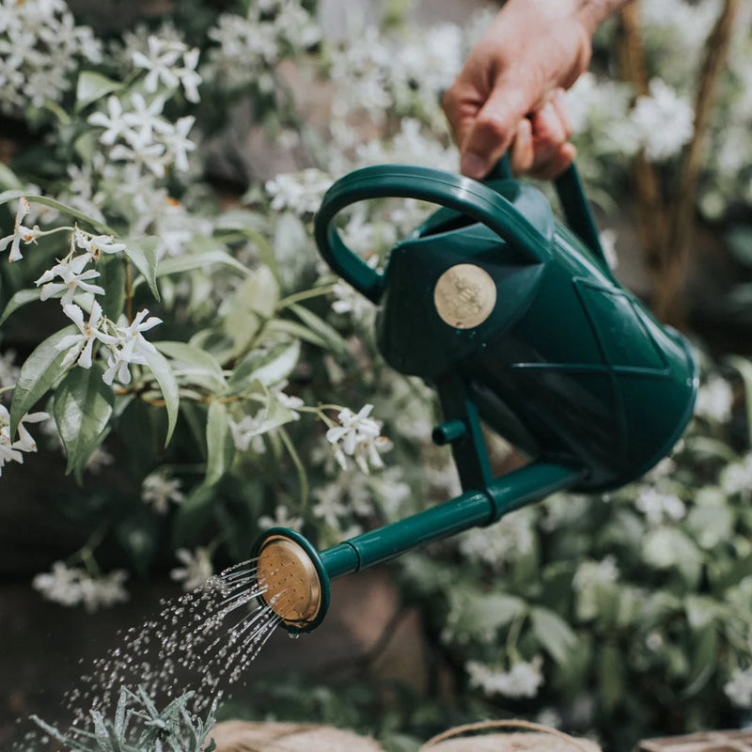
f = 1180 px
What is the real-world size of the green leaf @ (83,414) at its longest?
1. 6.5 cm
2. 12.1 cm
1
What's the depth of the watering can carrying handle @ (445,196) in this frame?
1. 70.9 cm
2. 234.5 cm
3. 128.9 cm
1
What's the grasp width for the green leaf @ (83,414)?
1. 3.5 cm
2. 5.3 cm
1
Give the depth of the green leaf @ (83,414) relative to the camera.
1. 72.0 cm
2. 44.4 cm
3. 27.4 cm
4. 116.8 cm
1
